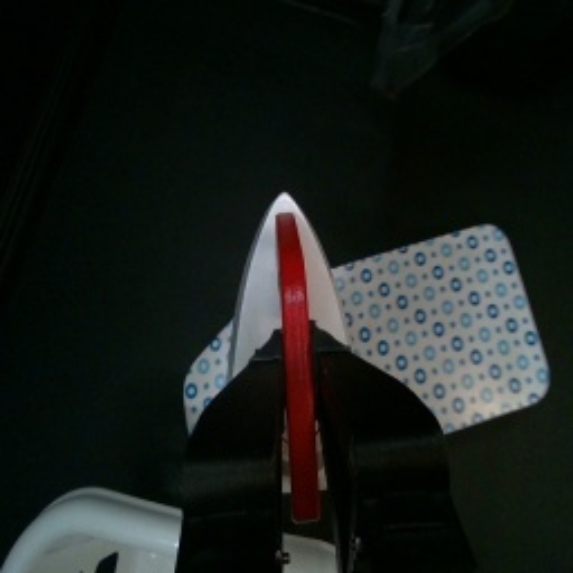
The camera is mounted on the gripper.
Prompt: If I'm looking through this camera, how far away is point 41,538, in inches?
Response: 6.0

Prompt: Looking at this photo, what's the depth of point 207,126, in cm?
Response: 33.6

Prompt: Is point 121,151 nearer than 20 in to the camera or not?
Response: Yes

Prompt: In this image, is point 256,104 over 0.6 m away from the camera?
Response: No

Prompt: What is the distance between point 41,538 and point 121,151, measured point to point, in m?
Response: 0.261

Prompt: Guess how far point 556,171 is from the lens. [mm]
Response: 317

